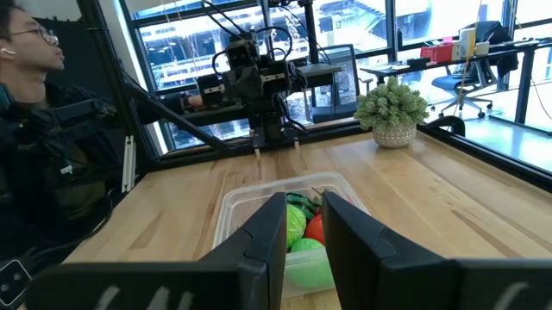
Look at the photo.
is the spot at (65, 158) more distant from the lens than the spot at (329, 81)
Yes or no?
No
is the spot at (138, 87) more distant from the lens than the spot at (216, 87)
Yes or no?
Yes
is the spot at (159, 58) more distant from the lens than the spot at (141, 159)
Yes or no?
Yes
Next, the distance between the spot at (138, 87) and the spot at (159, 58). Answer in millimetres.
Just about 2890 millimeters.
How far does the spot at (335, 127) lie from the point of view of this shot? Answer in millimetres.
Roughly 824 millimeters from the viewpoint.
